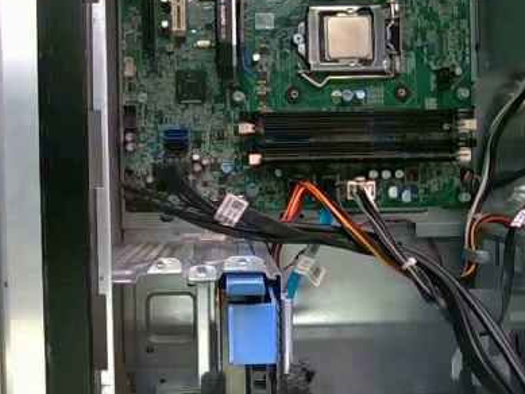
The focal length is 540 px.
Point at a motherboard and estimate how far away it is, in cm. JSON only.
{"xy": [296, 45], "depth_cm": 37.2}
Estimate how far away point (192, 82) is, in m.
0.371
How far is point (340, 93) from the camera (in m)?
0.372
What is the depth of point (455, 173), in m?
0.374
